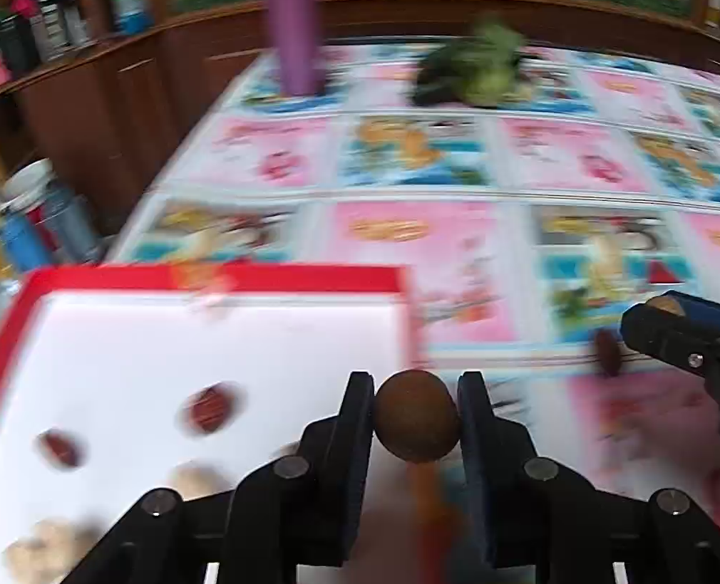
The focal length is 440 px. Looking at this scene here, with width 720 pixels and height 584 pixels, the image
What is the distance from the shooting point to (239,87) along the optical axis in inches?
19.06

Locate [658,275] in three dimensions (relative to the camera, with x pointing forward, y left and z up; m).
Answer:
(0.251, -0.204, 0.010)

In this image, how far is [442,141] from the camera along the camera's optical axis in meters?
0.381

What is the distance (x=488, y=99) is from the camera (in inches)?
16.10

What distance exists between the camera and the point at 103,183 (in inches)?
54.39

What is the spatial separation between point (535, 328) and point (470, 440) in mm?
165

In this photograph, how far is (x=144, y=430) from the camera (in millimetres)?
202

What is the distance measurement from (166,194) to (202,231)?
2.55 inches

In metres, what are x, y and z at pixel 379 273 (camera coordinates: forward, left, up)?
(0.240, -0.011, 0.010)

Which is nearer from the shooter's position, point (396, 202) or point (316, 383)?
point (316, 383)

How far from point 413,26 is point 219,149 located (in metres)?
0.981

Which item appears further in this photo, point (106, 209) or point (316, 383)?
point (106, 209)

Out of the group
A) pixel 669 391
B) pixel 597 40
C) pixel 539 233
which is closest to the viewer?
pixel 669 391

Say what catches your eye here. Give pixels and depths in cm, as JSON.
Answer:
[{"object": "round brown fruit", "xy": [415, 414], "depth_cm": 10.4}, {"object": "red-rimmed tray", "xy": [204, 279], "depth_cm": 23.8}, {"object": "green plush toy", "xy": [478, 67], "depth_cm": 38.0}, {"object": "purple flask", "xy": [291, 6], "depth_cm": 40.1}]

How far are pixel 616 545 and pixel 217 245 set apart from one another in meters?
0.301

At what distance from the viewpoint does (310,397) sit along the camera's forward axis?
216 mm

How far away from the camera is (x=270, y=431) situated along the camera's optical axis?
203 millimetres

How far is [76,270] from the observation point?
24.9cm
